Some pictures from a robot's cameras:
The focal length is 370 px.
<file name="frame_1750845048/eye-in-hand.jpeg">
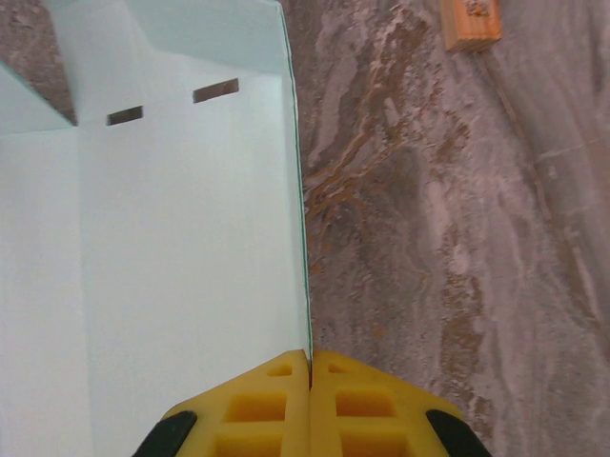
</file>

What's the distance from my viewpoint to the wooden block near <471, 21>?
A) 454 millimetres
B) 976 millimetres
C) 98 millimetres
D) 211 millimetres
D)
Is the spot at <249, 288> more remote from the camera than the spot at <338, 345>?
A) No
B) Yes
A)
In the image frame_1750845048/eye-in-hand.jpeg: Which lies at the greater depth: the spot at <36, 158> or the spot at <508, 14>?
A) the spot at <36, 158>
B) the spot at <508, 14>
B)
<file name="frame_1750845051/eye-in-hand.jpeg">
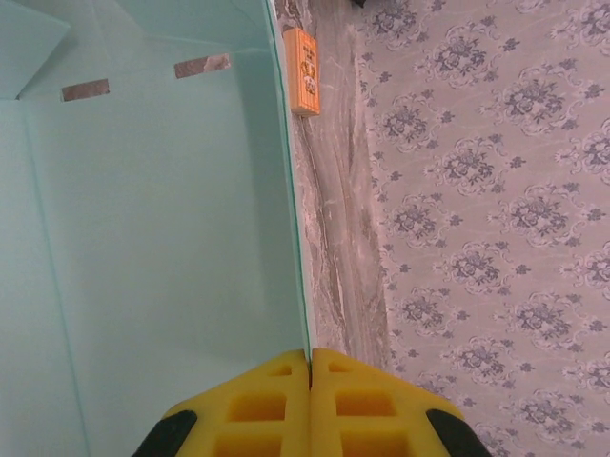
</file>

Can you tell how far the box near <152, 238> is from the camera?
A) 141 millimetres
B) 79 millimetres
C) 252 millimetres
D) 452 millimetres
A)
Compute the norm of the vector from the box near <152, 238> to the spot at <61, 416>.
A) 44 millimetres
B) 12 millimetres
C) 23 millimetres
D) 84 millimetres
D)
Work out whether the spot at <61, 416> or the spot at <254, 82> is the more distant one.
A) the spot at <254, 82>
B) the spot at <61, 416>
B)
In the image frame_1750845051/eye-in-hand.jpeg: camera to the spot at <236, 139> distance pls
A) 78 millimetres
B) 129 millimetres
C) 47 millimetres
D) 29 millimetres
B)
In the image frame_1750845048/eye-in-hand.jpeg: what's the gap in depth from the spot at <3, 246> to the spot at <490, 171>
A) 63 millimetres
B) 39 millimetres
A)
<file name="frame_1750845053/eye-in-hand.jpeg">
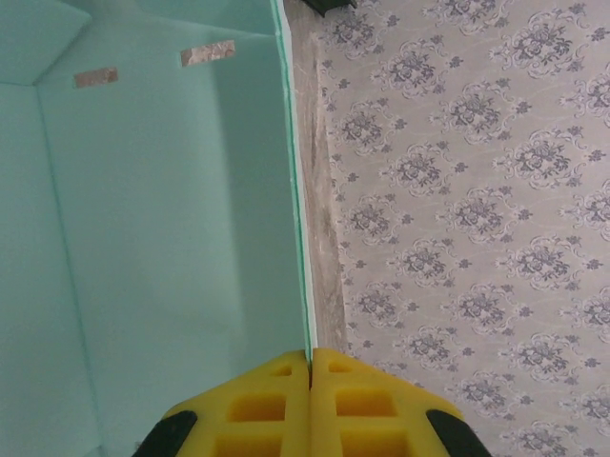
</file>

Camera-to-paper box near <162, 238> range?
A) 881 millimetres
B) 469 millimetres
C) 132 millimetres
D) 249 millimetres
C)
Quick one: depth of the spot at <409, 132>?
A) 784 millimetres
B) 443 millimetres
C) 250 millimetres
B)
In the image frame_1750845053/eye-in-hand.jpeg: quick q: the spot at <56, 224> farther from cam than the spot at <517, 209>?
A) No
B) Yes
A)
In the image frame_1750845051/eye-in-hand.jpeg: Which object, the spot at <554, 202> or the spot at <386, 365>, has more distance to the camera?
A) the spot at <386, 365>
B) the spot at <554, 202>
A)
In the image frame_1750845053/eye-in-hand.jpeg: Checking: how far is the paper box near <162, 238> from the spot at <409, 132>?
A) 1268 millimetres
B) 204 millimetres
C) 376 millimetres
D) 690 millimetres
C)
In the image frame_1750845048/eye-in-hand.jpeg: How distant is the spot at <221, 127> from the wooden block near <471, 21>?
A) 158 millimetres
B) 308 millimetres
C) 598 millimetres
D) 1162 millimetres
A)
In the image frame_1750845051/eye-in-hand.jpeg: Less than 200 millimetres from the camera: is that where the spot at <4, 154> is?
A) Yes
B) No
A)
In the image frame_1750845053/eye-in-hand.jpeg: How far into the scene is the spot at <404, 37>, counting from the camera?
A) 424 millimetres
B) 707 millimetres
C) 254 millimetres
A)
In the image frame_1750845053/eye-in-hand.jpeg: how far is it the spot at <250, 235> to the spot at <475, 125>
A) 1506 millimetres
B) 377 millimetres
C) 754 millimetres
B)
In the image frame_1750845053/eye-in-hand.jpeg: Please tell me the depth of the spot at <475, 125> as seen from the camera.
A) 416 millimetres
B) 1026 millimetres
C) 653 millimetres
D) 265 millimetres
A)
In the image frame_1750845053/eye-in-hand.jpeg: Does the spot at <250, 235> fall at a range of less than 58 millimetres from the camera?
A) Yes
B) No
B)
